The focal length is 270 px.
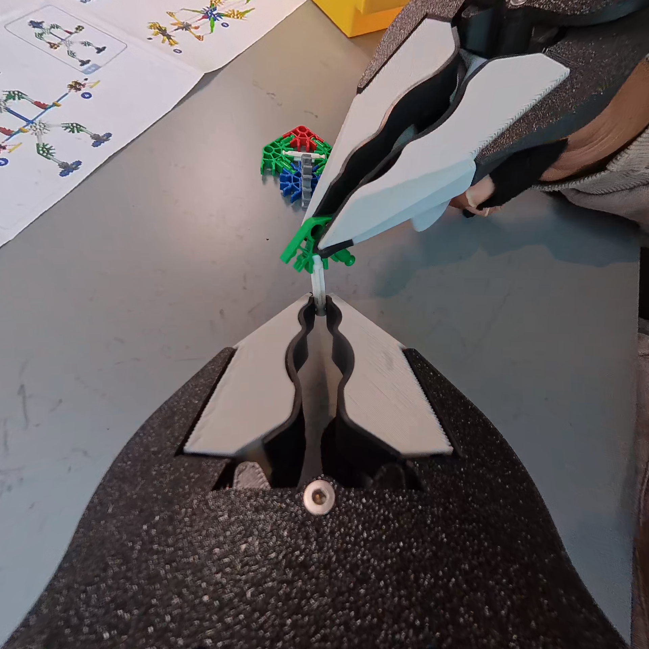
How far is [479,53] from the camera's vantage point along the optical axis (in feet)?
0.388

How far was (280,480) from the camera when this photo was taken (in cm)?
14.3

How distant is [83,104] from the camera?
7.83 inches

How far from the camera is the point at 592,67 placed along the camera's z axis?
0.293 feet

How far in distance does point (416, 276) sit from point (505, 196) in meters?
0.083

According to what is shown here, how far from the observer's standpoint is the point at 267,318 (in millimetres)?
170

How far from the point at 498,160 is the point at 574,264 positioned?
19.6 cm

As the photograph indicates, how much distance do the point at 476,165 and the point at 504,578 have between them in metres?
0.114

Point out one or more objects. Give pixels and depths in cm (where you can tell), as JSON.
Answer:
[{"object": "white rod", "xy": [318, 281], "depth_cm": 12.9}, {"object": "green connector", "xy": [305, 245]}]

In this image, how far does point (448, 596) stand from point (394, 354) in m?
0.062

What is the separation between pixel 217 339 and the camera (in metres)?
0.161

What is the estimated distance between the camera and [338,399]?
0.078 metres

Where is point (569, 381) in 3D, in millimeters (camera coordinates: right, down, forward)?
(171, 40, 191)

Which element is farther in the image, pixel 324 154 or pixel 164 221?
pixel 324 154

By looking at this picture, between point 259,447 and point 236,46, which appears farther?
point 236,46

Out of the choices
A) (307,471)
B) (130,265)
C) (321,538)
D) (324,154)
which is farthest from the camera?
(324,154)

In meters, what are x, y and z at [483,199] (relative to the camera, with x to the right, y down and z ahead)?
(0.069, -0.054, 0.119)

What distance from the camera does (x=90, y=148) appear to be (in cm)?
18.8
